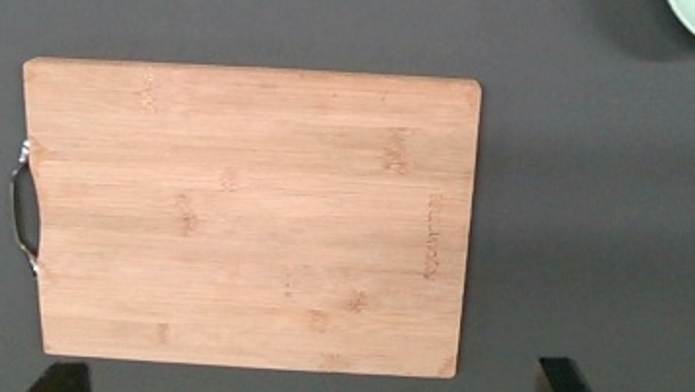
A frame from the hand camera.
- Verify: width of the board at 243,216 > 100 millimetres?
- Yes
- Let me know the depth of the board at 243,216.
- 575 millimetres
